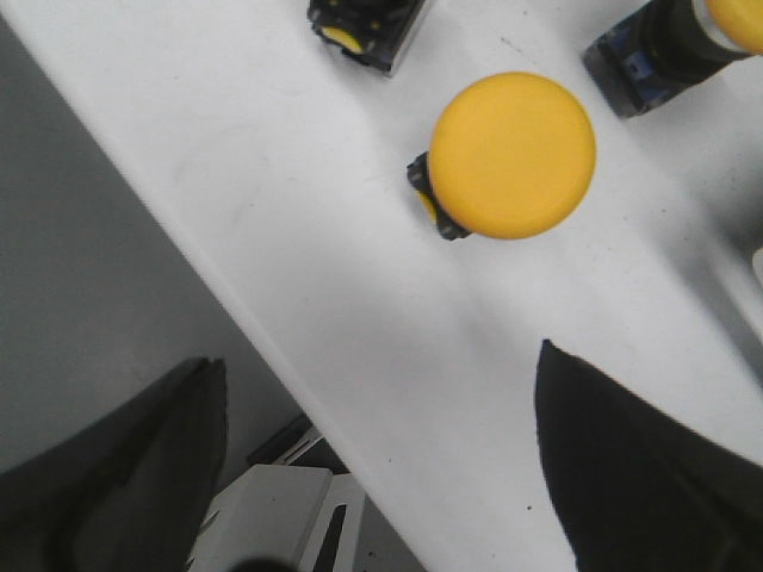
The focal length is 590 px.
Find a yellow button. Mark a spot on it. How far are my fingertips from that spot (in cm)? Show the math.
Where the fingertips would meet: pixel (380, 428), depth ≈ 11.6 cm
Yellow button: pixel (513, 149), depth ≈ 13.4 cm
Ahead = object depth - fingertip depth = 13.4 - 11.6 = 1.8 cm
Right of the fingertips ≈ 3.0 cm
Down from the fingertips ≈ -5.9 cm
Distance = √(ahead² + right² + down²) = √(1.8² + 3.0² + (-5.9)²) = 6.9 cm
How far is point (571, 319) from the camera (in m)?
0.21
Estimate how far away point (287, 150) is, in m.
0.21
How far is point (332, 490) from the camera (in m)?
0.77
